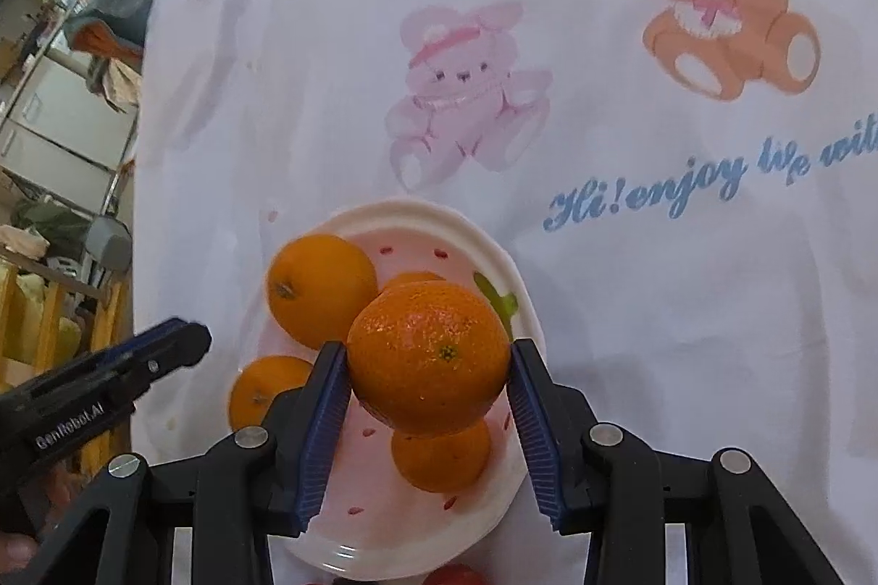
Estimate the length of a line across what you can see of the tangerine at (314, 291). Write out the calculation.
True span: about 5.8 cm
Endpoints: (285, 332), (350, 243)
Span in the image = sqrt((350 - 285)^2 + (332 - 243)^2) = 110 px
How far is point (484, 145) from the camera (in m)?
0.240
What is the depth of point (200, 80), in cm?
38.5
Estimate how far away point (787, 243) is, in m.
0.139
